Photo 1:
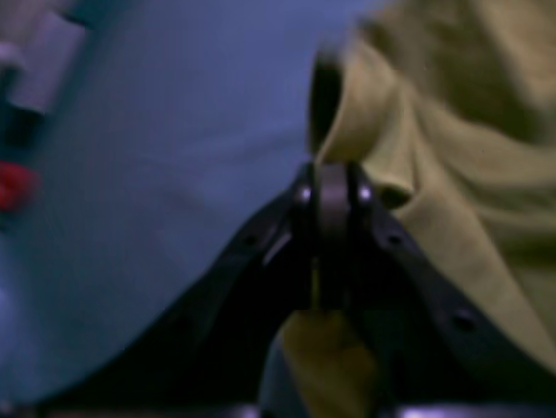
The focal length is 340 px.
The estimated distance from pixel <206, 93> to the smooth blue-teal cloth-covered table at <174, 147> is 53 millimetres.
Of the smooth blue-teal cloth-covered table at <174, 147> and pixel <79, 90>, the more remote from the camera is pixel <79, 90>.
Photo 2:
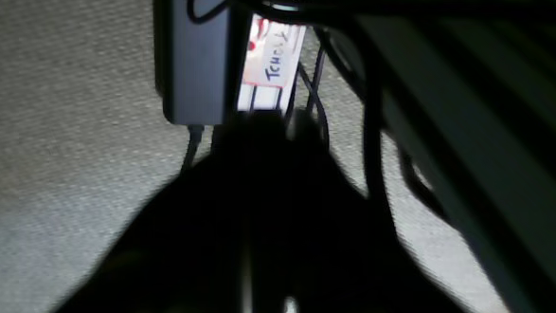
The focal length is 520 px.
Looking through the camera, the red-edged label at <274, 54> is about 586 millimetres away.
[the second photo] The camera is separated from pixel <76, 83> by 636 millimetres.
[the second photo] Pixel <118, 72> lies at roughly 636 millimetres from the camera.
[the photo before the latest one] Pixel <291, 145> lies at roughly 251 millimetres from the camera.
